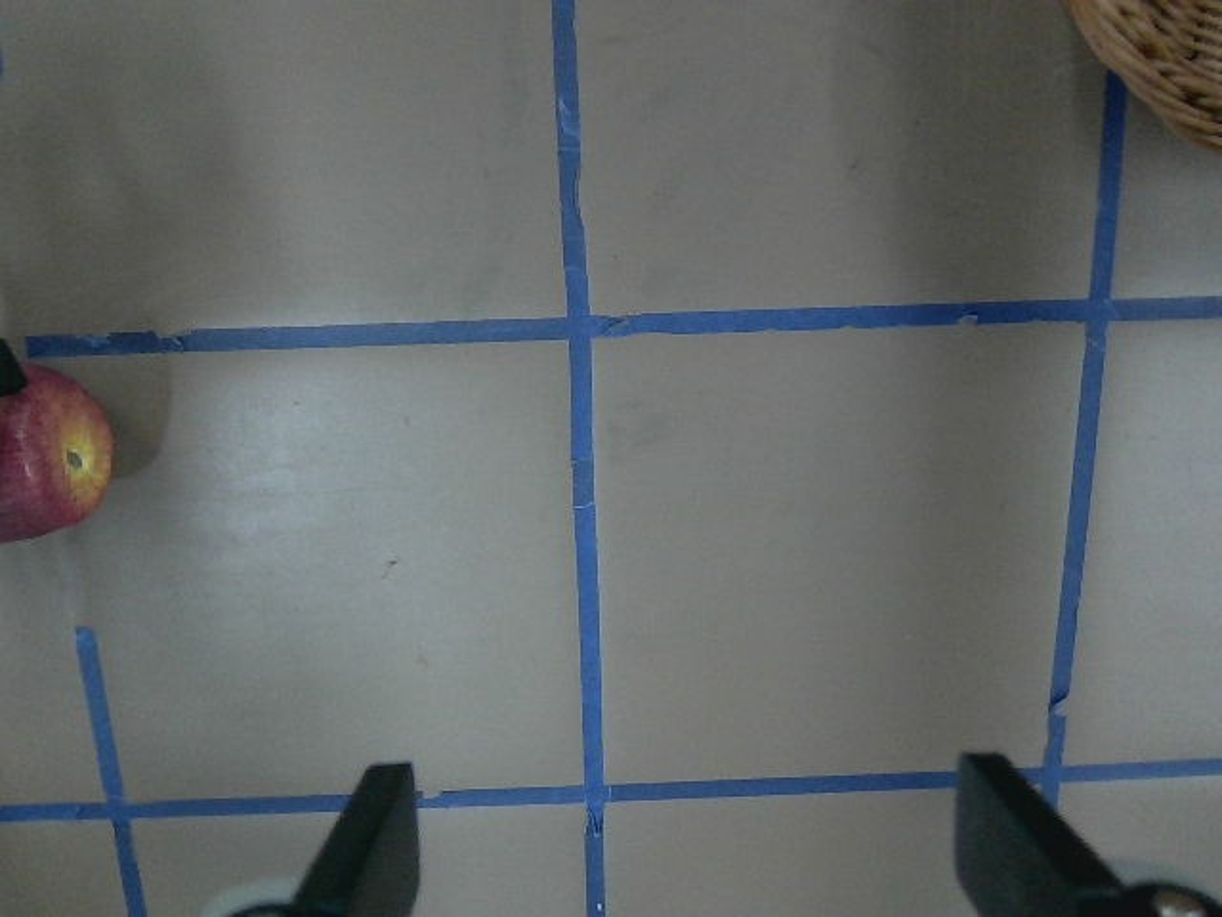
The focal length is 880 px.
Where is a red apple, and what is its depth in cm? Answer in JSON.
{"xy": [58, 440], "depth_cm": 35.7}
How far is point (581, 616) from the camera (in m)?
0.431
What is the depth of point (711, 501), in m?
0.418
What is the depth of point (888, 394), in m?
0.407
